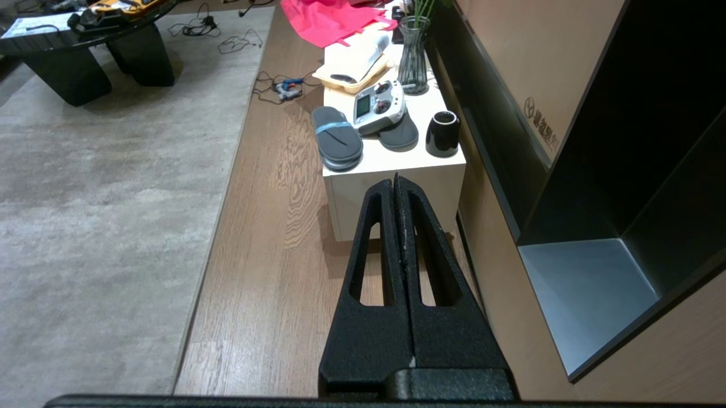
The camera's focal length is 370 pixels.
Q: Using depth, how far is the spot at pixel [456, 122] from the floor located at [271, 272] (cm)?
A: roughly 75.7 centimetres
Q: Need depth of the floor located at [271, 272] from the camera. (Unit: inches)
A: roughly 48.1 inches
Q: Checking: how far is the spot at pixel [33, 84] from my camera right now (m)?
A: roughly 2.162 metres
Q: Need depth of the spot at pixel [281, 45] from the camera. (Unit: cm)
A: roughly 232.5 centimetres
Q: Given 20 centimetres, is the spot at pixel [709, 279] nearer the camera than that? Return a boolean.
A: false
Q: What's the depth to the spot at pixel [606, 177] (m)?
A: roughly 0.701 metres
